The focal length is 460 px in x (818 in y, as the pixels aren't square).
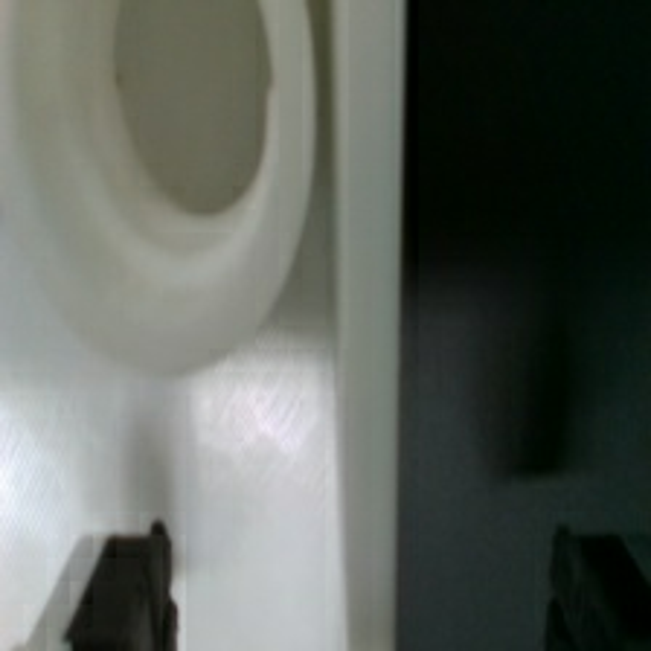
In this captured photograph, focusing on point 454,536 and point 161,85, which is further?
point 454,536

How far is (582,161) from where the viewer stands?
0.082m

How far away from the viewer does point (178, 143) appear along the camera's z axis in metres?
0.074

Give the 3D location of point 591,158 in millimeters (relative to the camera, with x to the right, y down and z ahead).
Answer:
(47, -16, 82)

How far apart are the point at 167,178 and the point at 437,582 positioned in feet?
0.239

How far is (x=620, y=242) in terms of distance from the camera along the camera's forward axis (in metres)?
0.086

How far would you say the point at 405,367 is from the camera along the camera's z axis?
0.090 m

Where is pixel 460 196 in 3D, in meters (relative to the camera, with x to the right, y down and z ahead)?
(0.024, -0.013, 0.083)

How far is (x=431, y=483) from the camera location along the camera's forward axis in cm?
9.6

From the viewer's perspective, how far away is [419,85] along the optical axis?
7.8cm

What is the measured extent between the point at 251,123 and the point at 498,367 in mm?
54

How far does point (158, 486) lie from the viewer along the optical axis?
0.091 meters

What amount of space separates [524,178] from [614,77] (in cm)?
1.7

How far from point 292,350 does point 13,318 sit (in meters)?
0.050

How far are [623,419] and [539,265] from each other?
2.8cm

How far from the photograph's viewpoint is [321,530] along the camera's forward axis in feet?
0.313

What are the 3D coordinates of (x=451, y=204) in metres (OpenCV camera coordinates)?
(0.022, -0.012, 0.083)

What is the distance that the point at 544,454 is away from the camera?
0.096 meters

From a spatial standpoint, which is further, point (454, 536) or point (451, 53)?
point (454, 536)
